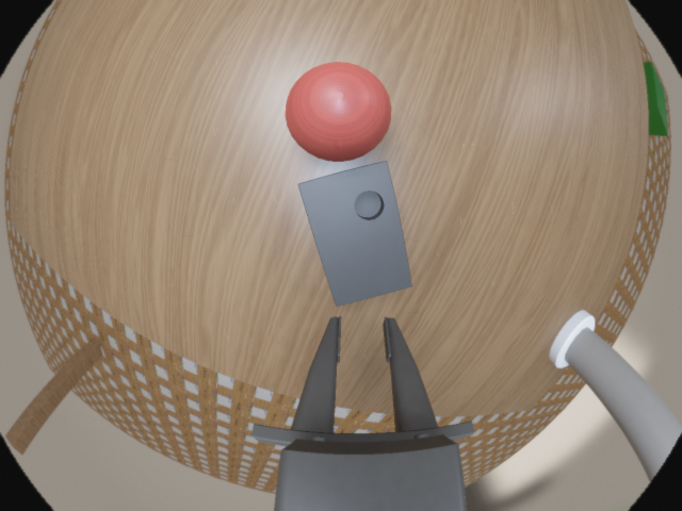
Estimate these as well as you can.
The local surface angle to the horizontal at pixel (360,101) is 21 degrees.
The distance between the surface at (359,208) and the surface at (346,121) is 0.059 m.
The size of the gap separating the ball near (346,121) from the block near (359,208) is 0.005 m.
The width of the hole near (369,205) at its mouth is 0.017 m.
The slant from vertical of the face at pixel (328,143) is 40 degrees.
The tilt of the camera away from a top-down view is 19 degrees.
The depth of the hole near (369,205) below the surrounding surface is 0.009 m.
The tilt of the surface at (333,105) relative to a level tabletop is 10 degrees.
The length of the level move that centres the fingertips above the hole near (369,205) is 0.059 m.
